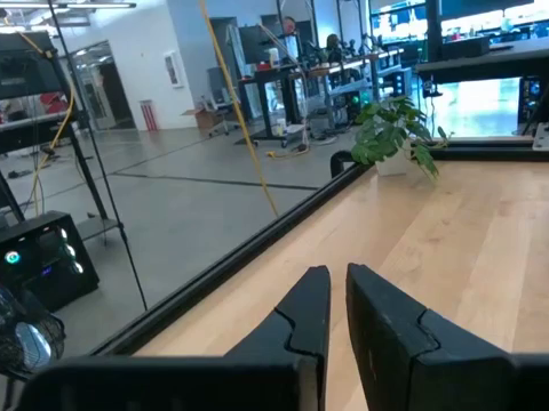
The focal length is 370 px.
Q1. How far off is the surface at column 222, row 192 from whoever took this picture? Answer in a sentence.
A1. The estimated depth of the surface at column 222, row 192 from the camera is 116.6 in.

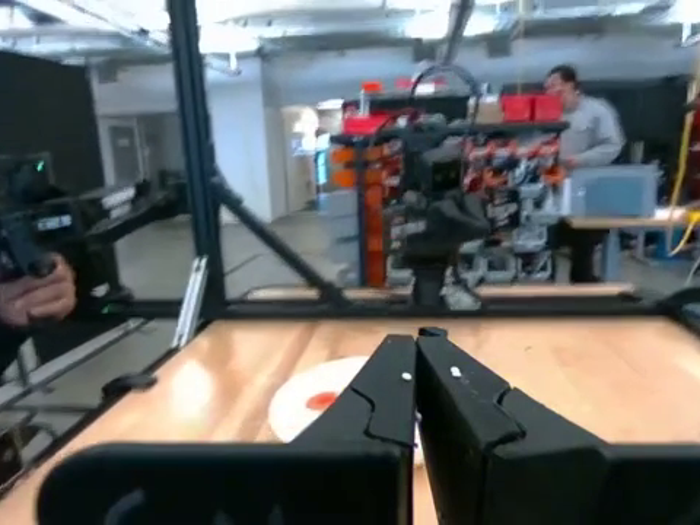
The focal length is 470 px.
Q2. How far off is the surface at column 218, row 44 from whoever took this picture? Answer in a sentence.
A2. The estimated depth of the surface at column 218, row 44 from the camera is 175.5 in.

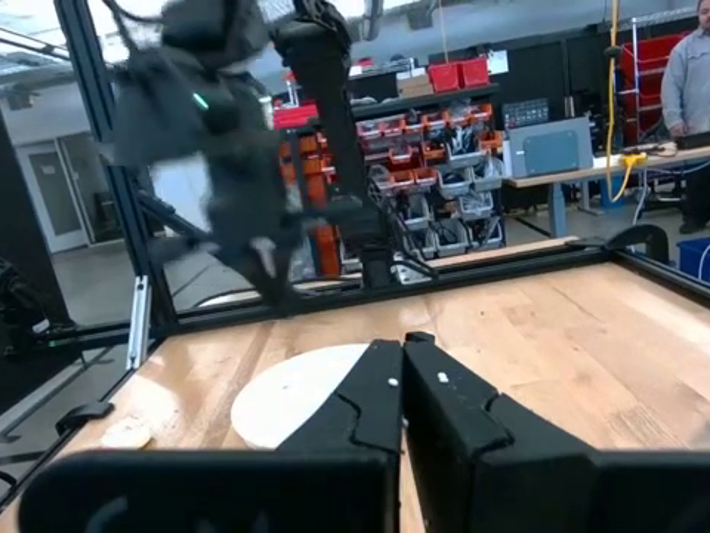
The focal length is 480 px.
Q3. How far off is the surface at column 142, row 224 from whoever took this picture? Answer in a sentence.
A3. The estimated depth of the surface at column 142, row 224 from the camera is 27.9 in.

